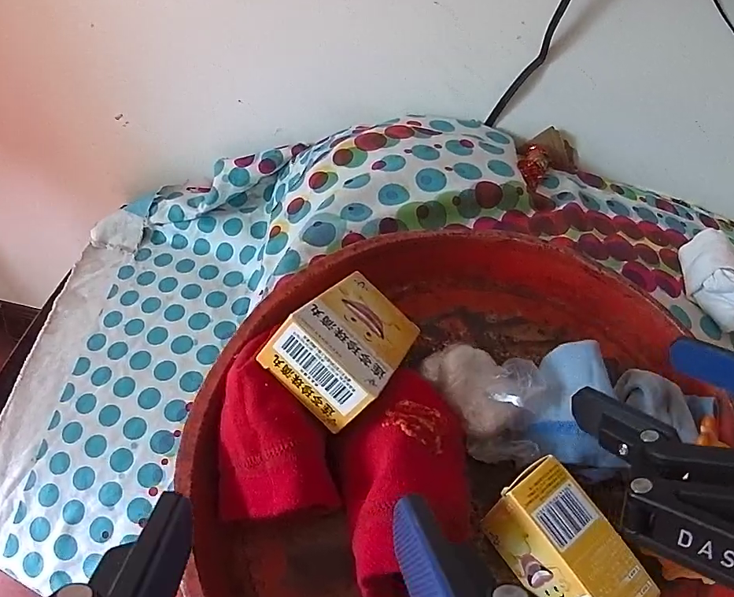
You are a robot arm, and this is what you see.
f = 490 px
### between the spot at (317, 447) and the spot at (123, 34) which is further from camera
The spot at (123, 34).

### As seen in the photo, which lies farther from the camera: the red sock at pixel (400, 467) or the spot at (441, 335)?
The spot at (441, 335).

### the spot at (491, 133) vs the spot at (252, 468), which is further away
The spot at (491, 133).

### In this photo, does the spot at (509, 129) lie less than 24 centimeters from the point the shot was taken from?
No.

